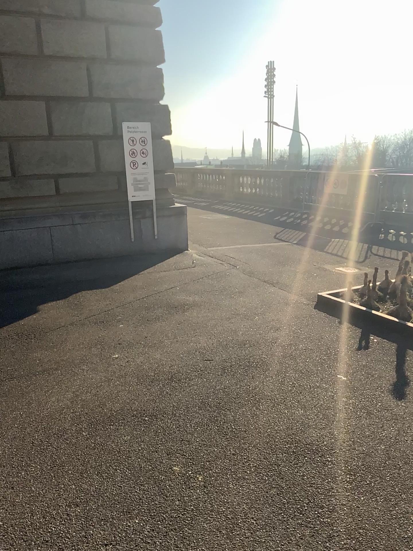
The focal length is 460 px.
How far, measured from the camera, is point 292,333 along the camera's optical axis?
4.06 m

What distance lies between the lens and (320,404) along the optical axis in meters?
2.82

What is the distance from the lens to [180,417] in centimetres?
271

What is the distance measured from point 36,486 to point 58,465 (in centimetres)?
16

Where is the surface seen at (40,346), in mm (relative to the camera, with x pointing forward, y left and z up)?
(3719, 1340, -627)

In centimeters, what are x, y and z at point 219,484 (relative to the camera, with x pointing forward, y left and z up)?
(213, -6, -100)

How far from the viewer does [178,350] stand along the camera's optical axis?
144 inches

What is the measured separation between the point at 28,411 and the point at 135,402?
2.14ft

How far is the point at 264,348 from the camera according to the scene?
3715 mm

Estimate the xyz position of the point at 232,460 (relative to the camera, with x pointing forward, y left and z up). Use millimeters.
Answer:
(2305, -135, -963)

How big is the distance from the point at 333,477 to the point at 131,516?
95cm

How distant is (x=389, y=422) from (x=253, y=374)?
953mm

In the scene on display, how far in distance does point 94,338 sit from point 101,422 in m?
1.31

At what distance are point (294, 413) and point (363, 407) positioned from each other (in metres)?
0.44

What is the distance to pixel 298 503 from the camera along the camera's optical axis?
2.01 m

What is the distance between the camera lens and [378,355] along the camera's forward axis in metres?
3.56

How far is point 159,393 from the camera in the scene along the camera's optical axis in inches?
118

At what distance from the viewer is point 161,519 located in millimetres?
1937
